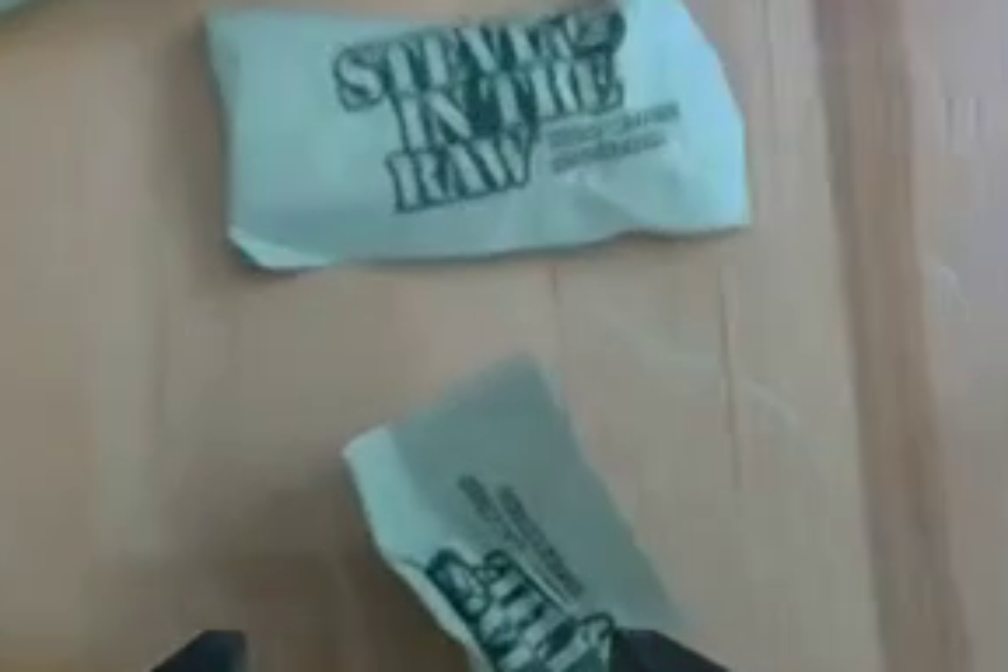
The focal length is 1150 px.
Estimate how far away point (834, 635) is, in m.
0.128
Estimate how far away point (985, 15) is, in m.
0.142
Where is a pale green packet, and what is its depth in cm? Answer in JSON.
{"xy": [519, 134], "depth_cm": 12.3}
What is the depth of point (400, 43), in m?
0.123
